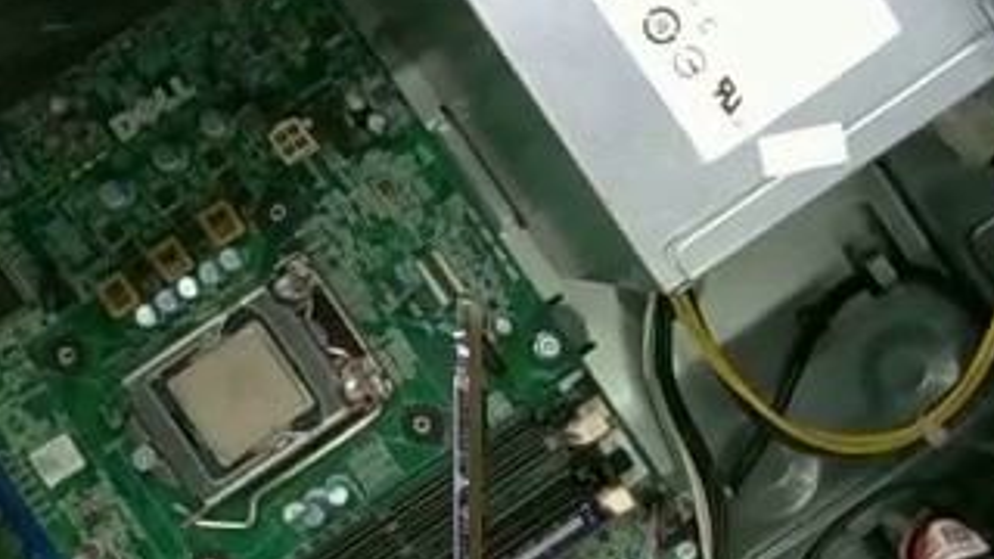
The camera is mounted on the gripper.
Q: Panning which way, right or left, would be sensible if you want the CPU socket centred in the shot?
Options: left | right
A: left
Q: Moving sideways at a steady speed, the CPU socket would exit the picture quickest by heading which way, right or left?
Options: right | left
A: left
